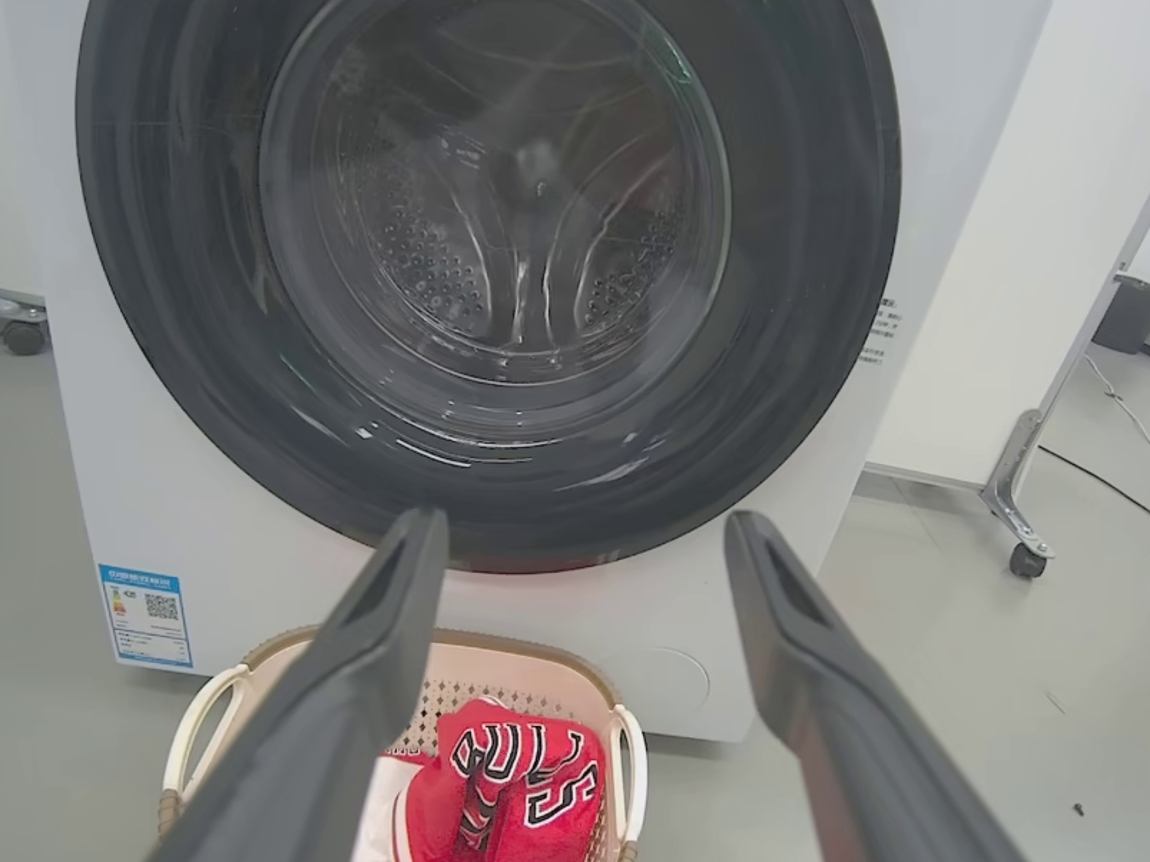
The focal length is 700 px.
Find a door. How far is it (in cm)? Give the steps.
Location: (152, 201)
Endpoints: (96, 243), (892, 243)
Apparent size = 892 − 96 = 796 px
Physical size ≈ 43.8 cm
Distance = focal length × physical size ÷ apparent size = 700 × 43.8 ÷ 796 = 38.5 cm
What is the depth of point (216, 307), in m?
0.405
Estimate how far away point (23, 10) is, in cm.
33.3
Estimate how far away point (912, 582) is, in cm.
89.4
